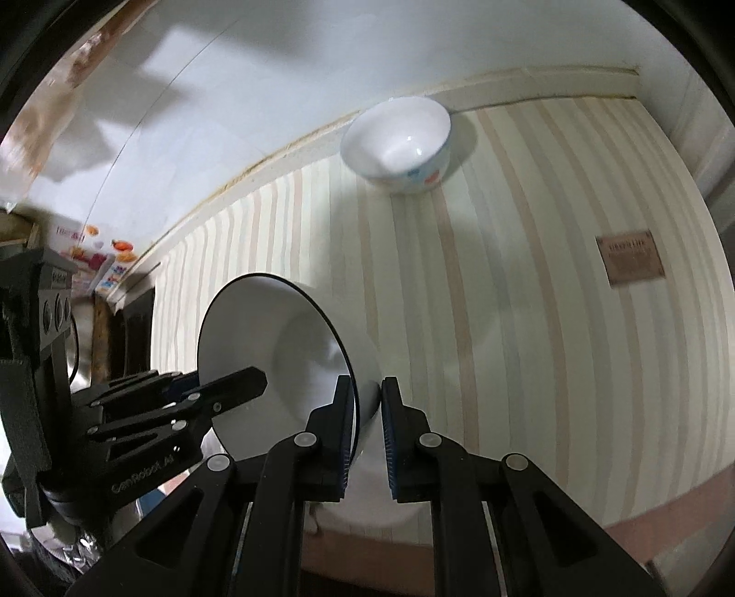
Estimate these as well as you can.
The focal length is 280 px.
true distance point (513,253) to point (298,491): 9.6 inches
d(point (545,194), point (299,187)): 12.1 inches
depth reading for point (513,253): 8.9 inches
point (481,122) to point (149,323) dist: 29.1 inches
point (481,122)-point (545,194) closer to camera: point (545,194)
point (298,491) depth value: 2.4 inches
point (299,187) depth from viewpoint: 14.1 inches
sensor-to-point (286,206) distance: 14.2 inches
